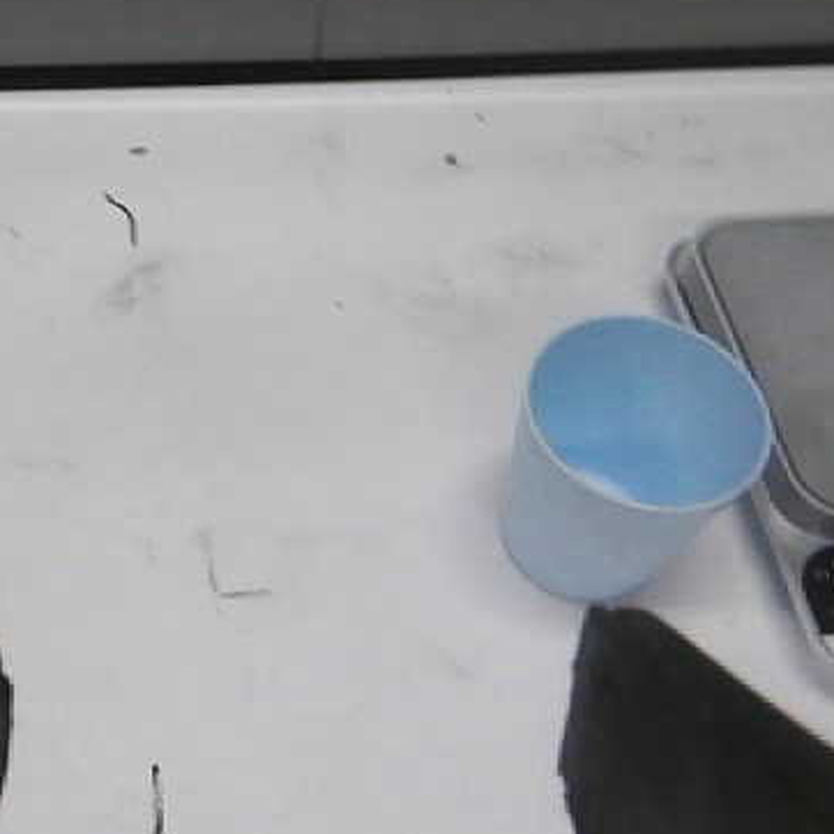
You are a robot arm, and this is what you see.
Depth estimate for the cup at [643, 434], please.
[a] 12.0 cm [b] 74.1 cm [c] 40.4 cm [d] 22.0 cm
c
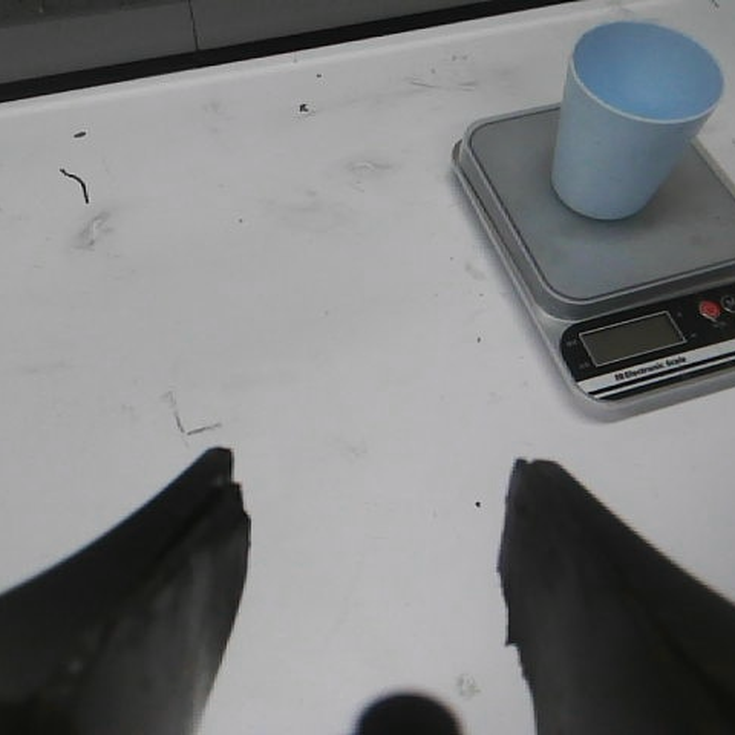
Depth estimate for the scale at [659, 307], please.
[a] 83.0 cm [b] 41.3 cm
b
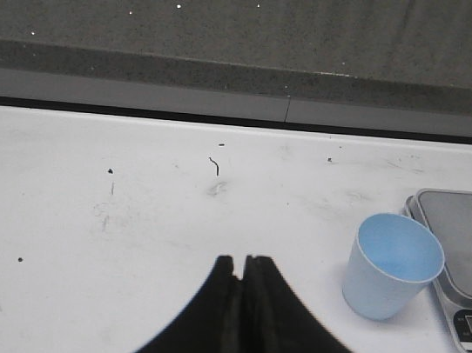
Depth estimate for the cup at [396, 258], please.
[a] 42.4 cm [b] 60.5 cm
a
